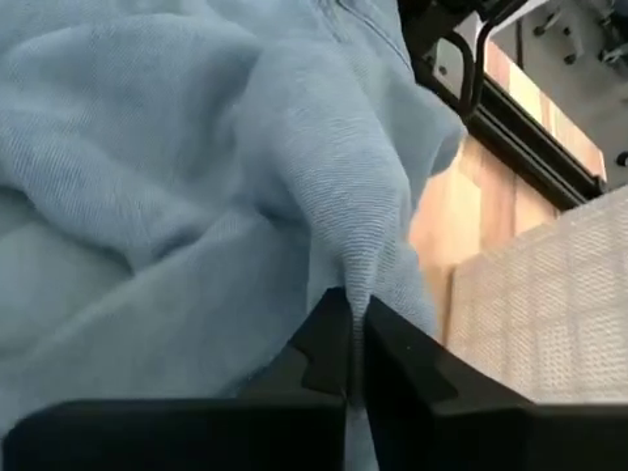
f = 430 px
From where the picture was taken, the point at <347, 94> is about 4.9 inches away.
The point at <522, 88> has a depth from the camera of 20.7 inches.
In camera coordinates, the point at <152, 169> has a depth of 5.8 inches.
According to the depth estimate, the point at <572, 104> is 105.2 inches from the camera.
